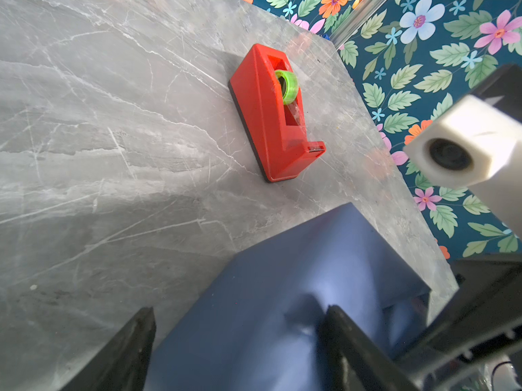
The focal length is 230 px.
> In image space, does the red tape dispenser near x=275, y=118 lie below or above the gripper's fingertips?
above
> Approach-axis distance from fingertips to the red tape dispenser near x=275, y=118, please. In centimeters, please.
22.0 cm
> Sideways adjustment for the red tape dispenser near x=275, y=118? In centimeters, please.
4.5 cm right
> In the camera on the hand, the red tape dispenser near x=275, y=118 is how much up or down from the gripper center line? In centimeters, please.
3.7 cm up
